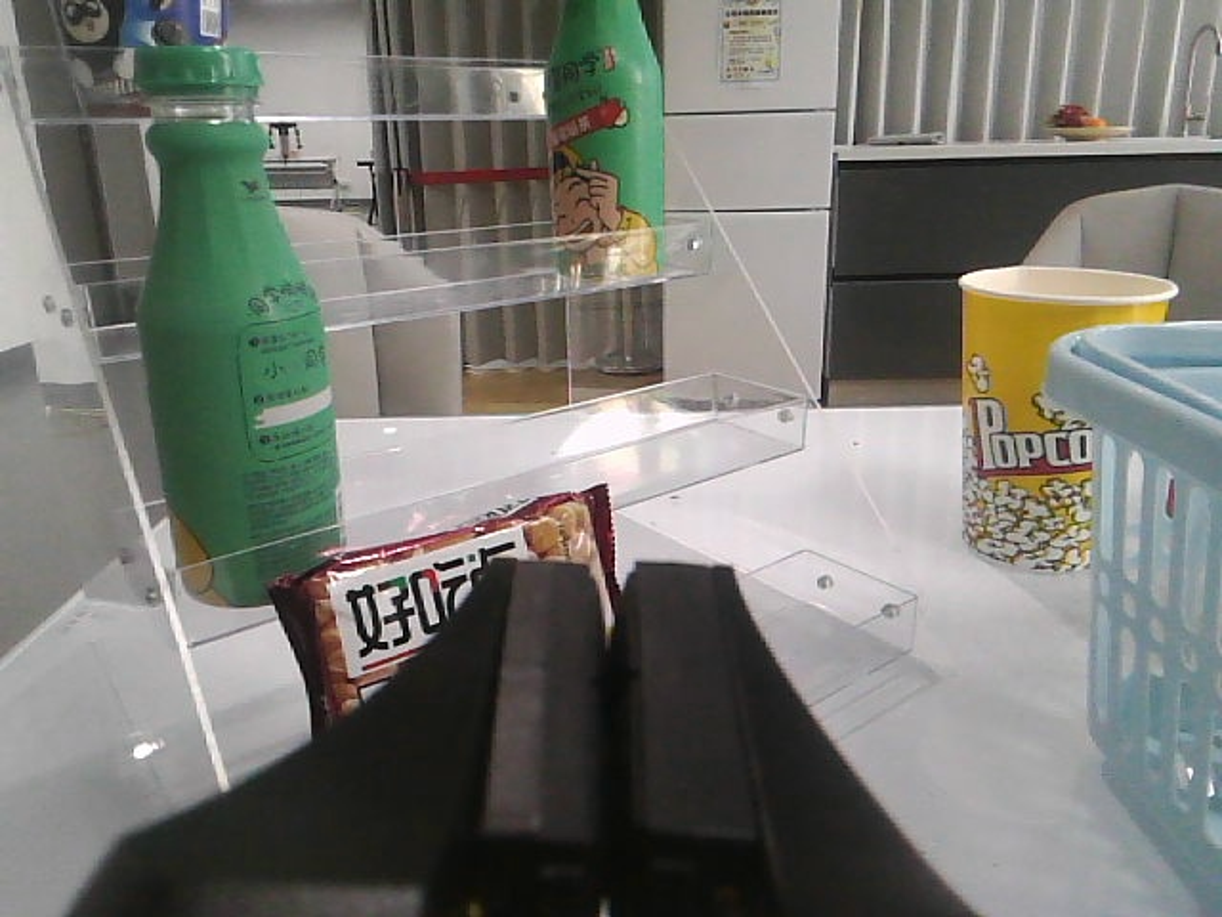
[request] Length of the green bottle at x=231, y=342 (longest side)? Measure in inches.
[reply] 7.7
